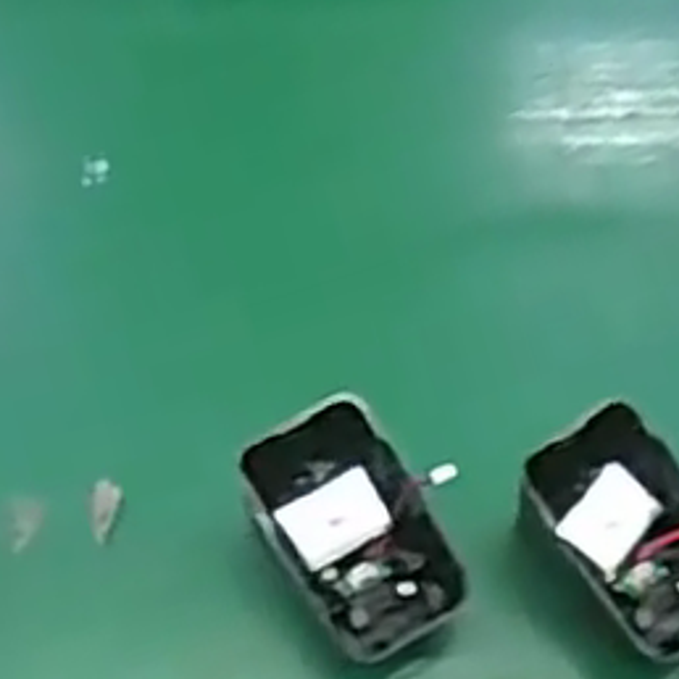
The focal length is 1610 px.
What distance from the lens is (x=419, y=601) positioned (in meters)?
0.45

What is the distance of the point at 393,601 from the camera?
0.45 m

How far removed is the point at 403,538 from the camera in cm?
45.1

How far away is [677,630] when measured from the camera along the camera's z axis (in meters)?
0.45

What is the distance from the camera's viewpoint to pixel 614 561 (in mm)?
452
